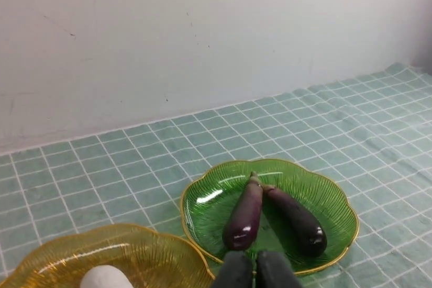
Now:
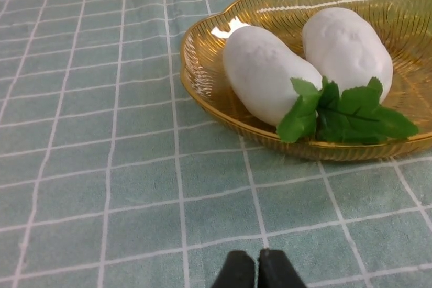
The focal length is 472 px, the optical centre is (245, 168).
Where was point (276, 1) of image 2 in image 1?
[58, 254]
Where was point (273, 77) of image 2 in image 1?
out of view
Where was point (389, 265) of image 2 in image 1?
out of view
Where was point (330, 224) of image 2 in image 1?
out of view
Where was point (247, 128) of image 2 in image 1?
out of view
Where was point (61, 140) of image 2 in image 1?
out of view
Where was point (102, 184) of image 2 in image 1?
out of view
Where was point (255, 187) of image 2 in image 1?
out of view
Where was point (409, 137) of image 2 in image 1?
out of view
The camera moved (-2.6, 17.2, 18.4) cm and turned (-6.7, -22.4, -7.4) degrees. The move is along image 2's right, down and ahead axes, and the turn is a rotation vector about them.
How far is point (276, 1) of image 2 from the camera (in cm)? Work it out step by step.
Same point in image 1: (58, 254)
Lens distortion: small
Without the rotation = (58, 254) rotated by (6.7, 22.4, 7.4) degrees = (247, 182)
Disparity in y = 182 − 1 = 181 px
Pixels from centre = 182 − 168 = 14 px
Depth = (focal length × move down − pixels from centre × move ahead) / disparity = (472 × 17.2 − 14 × 18.4) / 181 = (8118.4 − 257.6) / 181 = 7860.8 / 181 = 43.4 cm
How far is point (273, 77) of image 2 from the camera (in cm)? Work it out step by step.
Same point in image 1: out of view, so can't triangulate
Depth by eye ≈ 30.8 cm
